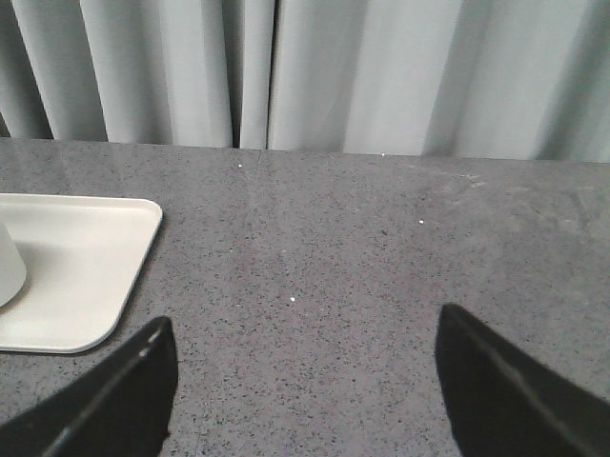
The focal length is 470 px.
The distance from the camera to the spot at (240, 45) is 25.2 inches.
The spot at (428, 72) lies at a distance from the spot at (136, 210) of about 16.7 inches.
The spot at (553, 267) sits 20.5 inches from the camera.
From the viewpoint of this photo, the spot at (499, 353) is 3.5 inches away.
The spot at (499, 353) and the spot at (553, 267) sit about 19.5 inches from each other.
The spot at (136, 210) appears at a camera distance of 22.5 inches.
